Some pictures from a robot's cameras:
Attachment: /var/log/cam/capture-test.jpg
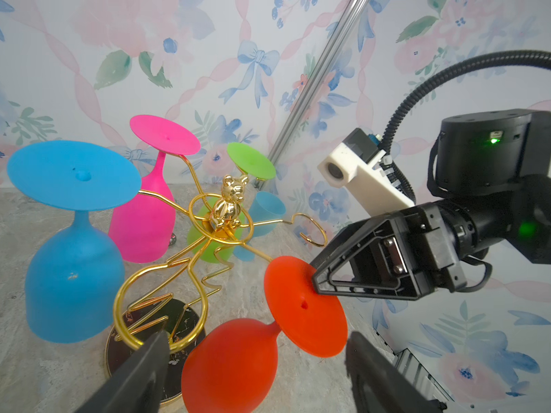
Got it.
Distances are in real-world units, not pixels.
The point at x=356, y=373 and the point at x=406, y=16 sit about 829mm from each other.
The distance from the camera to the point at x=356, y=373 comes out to 87mm.
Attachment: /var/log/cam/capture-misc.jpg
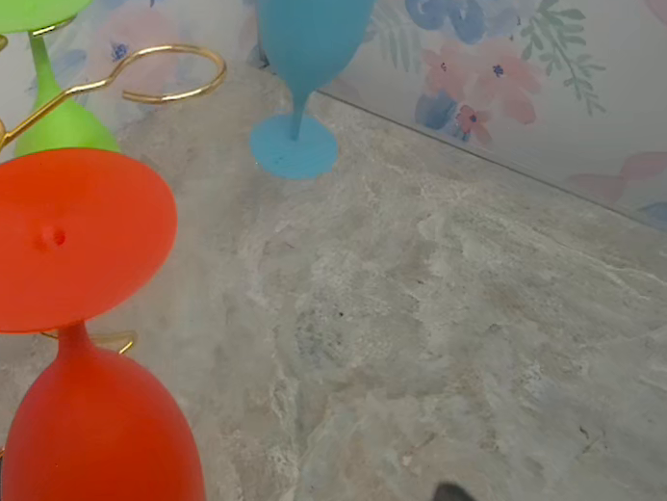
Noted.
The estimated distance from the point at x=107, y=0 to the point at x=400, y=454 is 561mm.
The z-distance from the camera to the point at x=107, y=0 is 720mm.
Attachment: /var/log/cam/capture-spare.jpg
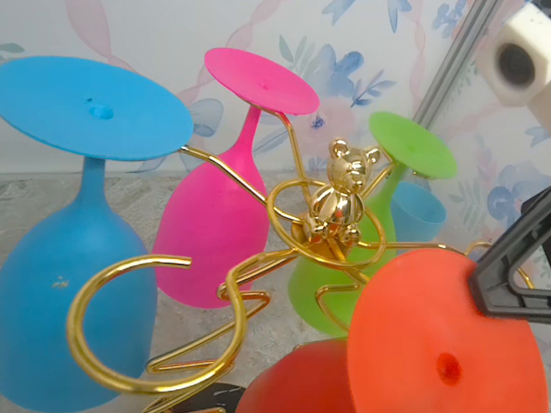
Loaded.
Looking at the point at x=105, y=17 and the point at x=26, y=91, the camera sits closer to the point at x=26, y=91.
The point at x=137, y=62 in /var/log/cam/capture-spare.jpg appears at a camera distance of 613mm.
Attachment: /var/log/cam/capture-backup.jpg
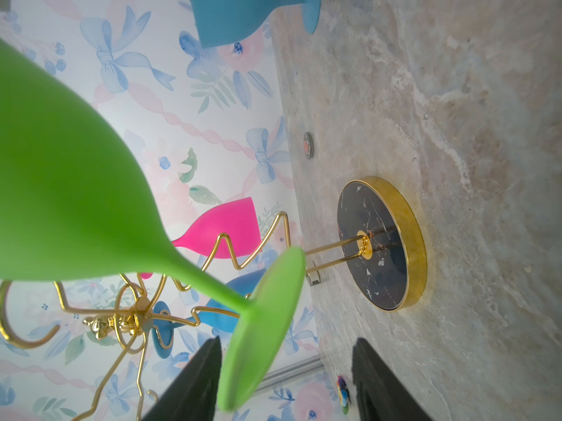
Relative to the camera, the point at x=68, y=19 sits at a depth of 531mm.
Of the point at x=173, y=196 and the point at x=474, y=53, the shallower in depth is the point at x=474, y=53.
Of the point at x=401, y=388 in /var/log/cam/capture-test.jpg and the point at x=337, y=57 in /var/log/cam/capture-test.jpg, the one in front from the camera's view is the point at x=401, y=388 in /var/log/cam/capture-test.jpg.
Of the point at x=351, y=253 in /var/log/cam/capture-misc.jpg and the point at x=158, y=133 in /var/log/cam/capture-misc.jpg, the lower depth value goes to the point at x=351, y=253 in /var/log/cam/capture-misc.jpg.
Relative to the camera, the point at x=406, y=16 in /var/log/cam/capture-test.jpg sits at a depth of 647mm.
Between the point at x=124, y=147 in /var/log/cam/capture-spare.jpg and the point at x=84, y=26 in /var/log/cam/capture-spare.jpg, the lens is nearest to the point at x=124, y=147 in /var/log/cam/capture-spare.jpg.
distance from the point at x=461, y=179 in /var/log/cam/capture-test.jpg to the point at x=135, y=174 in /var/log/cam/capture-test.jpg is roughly 281mm
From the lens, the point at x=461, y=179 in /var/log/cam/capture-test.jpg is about 216mm away.
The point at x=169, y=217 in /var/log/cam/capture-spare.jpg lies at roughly 348mm from the camera.
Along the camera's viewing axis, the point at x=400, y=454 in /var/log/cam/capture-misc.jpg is 496mm out.
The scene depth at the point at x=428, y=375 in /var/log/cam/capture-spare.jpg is 127mm.
